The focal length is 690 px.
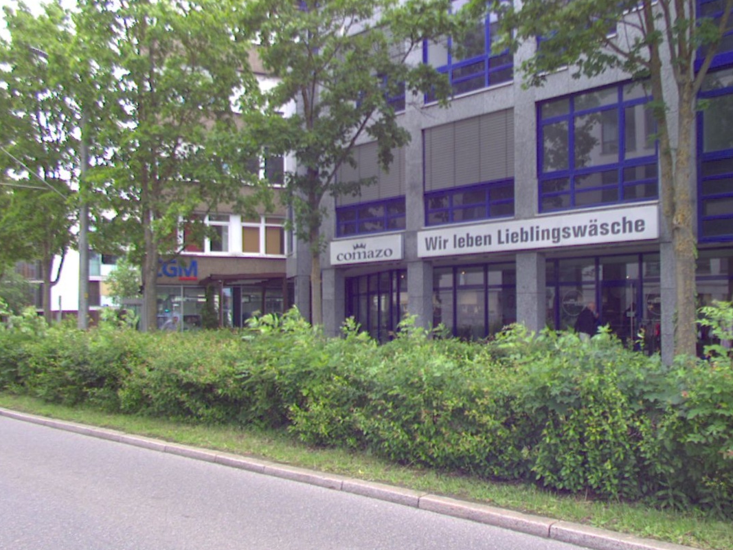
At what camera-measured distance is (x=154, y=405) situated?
10.4 meters

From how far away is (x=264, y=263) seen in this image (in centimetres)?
3311

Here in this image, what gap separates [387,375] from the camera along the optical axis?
680 cm

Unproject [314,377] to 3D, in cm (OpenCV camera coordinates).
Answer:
(-57, 113, 780)

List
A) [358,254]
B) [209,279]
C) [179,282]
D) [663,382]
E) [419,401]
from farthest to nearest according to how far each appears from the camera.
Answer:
[179,282]
[209,279]
[358,254]
[419,401]
[663,382]

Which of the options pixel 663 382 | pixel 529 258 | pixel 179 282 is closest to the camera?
pixel 663 382

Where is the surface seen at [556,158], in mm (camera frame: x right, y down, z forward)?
(5084, -3021, 18123)

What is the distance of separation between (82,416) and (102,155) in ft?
43.4

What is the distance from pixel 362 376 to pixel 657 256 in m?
13.2

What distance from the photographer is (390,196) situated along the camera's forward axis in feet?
67.3

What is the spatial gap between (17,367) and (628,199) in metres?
13.5

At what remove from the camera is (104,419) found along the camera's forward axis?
10.5 meters

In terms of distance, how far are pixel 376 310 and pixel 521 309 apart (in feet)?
39.5

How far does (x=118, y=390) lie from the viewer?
35.3 feet

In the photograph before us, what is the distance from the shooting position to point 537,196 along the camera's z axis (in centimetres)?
1693

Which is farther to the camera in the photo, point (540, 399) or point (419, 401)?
point (419, 401)

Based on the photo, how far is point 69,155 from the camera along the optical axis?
26080 millimetres

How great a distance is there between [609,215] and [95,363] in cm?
1097

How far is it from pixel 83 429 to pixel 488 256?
36.1 feet

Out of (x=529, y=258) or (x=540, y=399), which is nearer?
(x=540, y=399)

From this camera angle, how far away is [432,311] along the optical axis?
19672 millimetres

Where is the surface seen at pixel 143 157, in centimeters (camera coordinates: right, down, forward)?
(-646, -331, 2077)
